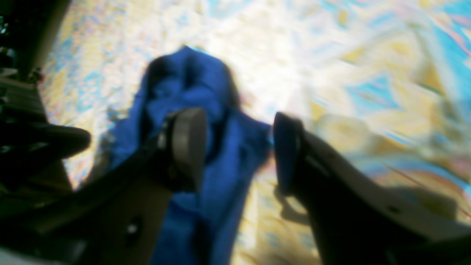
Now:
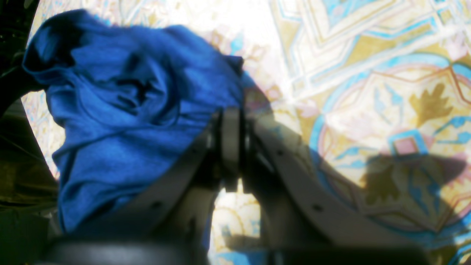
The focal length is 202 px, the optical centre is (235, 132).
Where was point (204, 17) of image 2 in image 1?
[250, 76]
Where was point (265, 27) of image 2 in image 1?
[307, 103]
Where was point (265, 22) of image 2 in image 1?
[308, 99]
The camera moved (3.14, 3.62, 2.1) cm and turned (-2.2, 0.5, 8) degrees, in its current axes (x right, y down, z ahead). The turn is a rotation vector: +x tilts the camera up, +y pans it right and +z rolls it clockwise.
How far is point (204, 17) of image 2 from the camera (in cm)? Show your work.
Match in image 1: (250, 76)
Lens distortion: small
With the camera's turn undone = (250, 76) rotated by (2.2, -0.5, -8) degrees = (240, 66)
Parallax in y = 66 - 17 = 49 px
Pixels from centre = 66 - 132 = -66 px
Depth = (focal length * move down - pixels from centre * move ahead) / parallax = (202 * 3.62 - (-66) * 2.1) / 49 = (731.24 - (-138.6)) / 49 = 869.84 / 49 = 17.8 cm
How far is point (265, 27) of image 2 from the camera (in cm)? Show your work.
Match in image 1: (307, 103)
Lens distortion: small
With the camera's turn undone = (307, 103) rotated by (2.2, -0.5, -8) degrees = (300, 85)
Parallax in y = 85 - 27 = 58 px
Pixels from centre = 85 - 132 = -47 px
Depth = (focal length * move down - pixels from centre * move ahead) / parallax = (202 * 3.62 - (-47) * 2.1) / 58 = (731.24 - (-98.7)) / 58 = 829.94 / 58 = 14.3 cm
